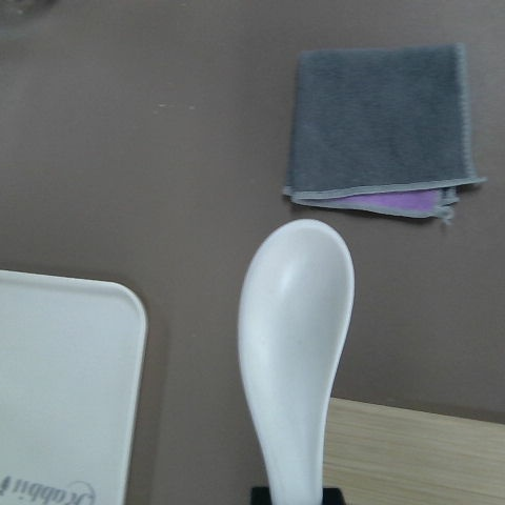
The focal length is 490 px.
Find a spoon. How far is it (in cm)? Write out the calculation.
Pixel: (296, 305)
Edges: (268, 481), (309, 220)
Size in the image = √((309 − 268)² + (481 − 220)²) = 264 px
True size ≈ 8.9 cm
Distance from the camera = focal length × true size ÷ size in the image = 490 × 8.9 ÷ 264 = 16.5 cm
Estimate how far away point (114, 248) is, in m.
0.407
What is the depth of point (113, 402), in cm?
38.5
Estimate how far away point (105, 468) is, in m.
0.378
